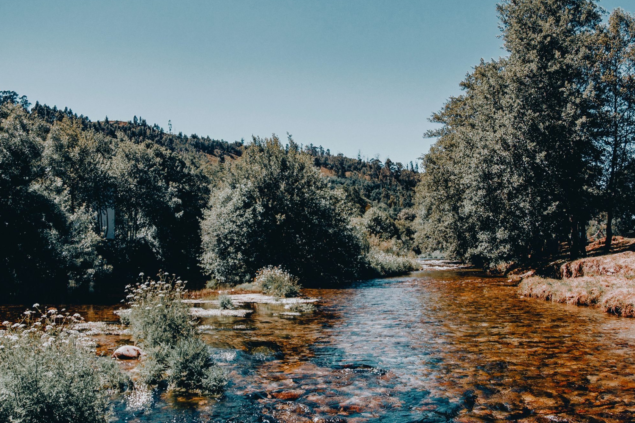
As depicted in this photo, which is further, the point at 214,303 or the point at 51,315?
the point at 214,303

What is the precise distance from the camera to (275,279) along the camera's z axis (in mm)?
24629

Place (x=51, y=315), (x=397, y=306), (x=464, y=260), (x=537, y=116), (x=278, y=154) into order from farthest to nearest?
(x=464, y=260), (x=278, y=154), (x=537, y=116), (x=397, y=306), (x=51, y=315)

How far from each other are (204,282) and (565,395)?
30.1m

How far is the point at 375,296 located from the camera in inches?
879

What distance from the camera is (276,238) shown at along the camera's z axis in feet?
106

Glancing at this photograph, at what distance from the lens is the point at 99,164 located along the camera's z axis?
4272cm

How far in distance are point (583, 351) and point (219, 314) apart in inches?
480

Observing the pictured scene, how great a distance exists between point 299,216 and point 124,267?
67.3 feet

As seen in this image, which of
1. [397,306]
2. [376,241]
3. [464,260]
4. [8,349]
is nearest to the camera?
[8,349]

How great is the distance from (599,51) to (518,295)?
15035mm

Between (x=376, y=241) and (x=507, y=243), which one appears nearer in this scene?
(x=507, y=243)

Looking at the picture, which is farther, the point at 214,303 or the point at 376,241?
the point at 376,241

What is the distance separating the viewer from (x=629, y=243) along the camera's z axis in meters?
27.8

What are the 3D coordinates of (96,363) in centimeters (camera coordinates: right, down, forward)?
(-344, 236, 585)

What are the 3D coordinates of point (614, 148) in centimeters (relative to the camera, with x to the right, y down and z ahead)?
(1714, -359, 2316)

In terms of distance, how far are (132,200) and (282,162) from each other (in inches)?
893

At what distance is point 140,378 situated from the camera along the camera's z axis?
7.60 meters

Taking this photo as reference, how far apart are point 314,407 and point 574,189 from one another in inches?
925

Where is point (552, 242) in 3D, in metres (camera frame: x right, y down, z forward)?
(17.06, 2.32, 28.77)

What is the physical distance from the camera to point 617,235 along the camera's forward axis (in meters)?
44.8

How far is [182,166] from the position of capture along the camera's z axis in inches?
2329

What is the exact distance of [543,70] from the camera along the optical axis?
23.5 metres
